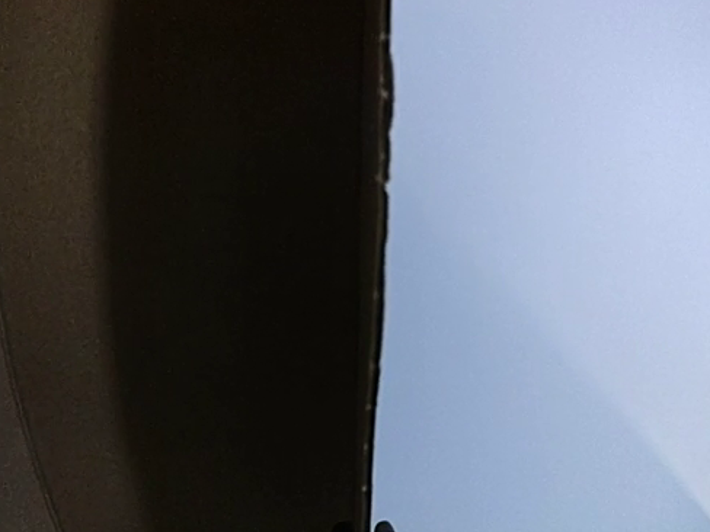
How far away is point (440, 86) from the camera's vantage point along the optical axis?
592mm

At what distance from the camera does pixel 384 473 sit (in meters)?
0.714

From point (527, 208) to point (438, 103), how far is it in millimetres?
175

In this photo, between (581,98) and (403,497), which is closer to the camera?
(581,98)

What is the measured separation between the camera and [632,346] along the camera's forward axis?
633 millimetres

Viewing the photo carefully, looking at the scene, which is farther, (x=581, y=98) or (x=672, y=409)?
(x=672, y=409)

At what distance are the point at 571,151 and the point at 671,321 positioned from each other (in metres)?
0.292

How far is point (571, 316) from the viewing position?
2.083 feet

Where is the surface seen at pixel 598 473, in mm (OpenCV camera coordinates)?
(390, 328, 679)

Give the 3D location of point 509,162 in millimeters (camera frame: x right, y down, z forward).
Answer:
(197, -133, 603)

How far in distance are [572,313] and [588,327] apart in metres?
0.034

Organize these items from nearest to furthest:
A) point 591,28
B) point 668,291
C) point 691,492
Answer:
point 591,28 < point 668,291 < point 691,492

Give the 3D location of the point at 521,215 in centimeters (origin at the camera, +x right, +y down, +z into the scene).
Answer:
(21.5, -6.6, 61.6)

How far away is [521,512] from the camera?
0.707 m

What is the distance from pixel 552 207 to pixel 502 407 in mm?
291

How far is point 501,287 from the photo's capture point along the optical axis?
63.7 cm

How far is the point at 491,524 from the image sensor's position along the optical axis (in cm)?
71.8

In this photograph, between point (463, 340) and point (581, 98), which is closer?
point (581, 98)

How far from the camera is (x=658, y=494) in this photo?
677 millimetres

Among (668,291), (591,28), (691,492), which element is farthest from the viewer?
(691,492)

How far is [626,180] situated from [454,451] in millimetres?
458

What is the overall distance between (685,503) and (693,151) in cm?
60.3

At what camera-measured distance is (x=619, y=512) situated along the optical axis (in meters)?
0.691
